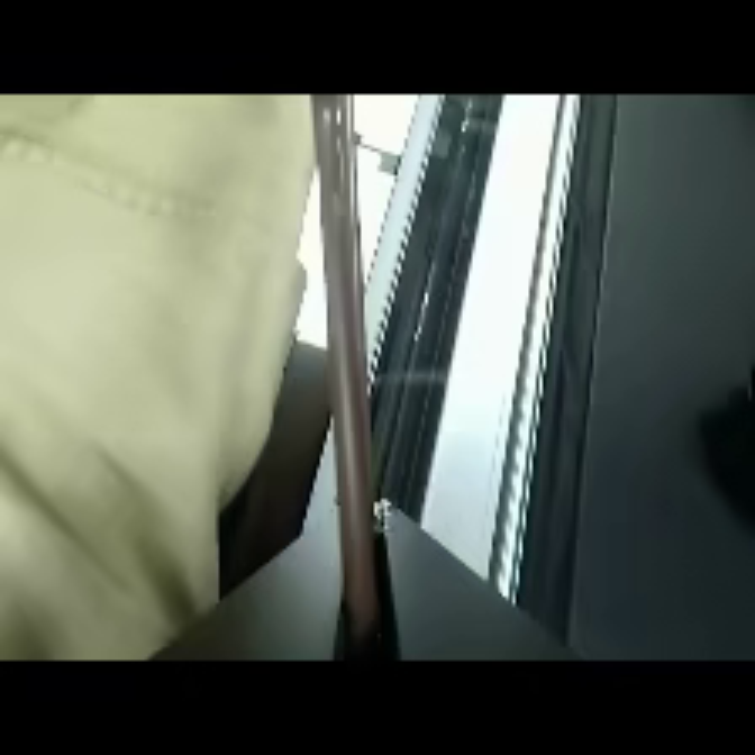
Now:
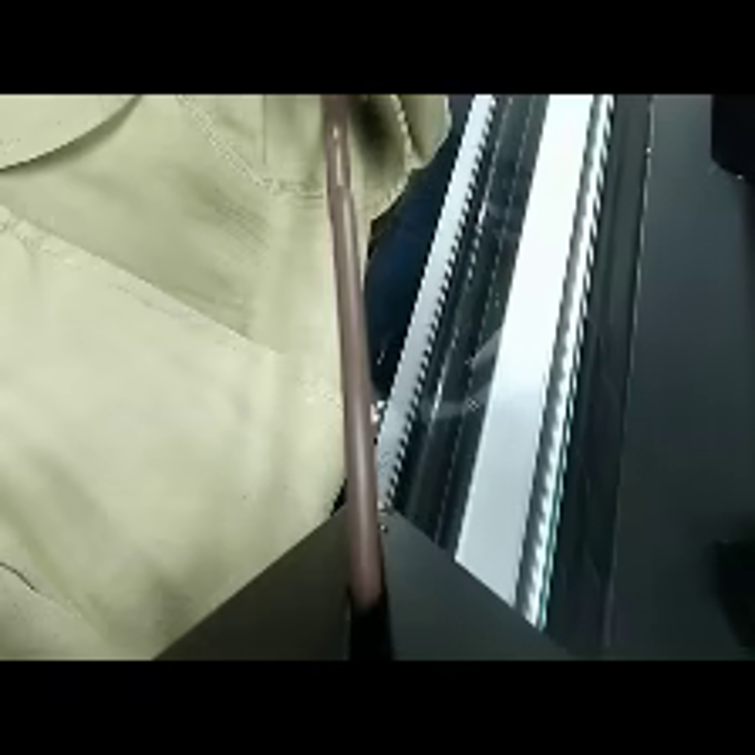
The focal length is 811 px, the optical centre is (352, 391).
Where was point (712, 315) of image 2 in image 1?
[695, 194]
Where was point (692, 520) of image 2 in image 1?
[675, 395]
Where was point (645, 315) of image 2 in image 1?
[622, 198]
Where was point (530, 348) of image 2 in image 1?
[504, 241]
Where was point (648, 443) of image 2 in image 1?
[627, 323]
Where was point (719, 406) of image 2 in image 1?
[703, 283]
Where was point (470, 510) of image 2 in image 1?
[446, 400]
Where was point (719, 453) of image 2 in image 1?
[703, 329]
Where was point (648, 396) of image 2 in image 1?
[626, 277]
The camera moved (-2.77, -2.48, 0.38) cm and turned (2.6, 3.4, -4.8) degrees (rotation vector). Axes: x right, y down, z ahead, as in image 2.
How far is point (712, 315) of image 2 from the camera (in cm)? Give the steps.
Match in image 1: (695, 194)
Lens distortion: small
Without the rotation = (695, 194) rotated by (-2.6, -3.4, 4.8) degrees = (650, 263)
Shift in x = 650 - 712 = -62 px
Pixels from centre = 650 - 352 = 298 px
Depth = (focal length · move right - pixels from centre · move ahead) / shift = (811 · (-2.77) - 298 · 0.38) / (-62) = (-2246.47 - 113.24) / (-62) = -2359.71 / (-62) = 38.1 cm
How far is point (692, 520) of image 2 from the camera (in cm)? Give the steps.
Match in image 1: (675, 395)
Lens distortion: small
Without the rotation = (675, 395) rotated by (-2.6, -3.4, 4.8) degrees = (618, 456)
Shift in x = 618 - 692 = -74 px
Pixels from centre = 618 - 352 = 266 px
Depth = (focal length · move right - pixels from centre · move ahead) / shift = (811 · (-2.77) - 266 · 0.38) / (-74) = (-2246.47 - 101.08) / (-74) = -2347.55 / (-74) = 31.7 cm
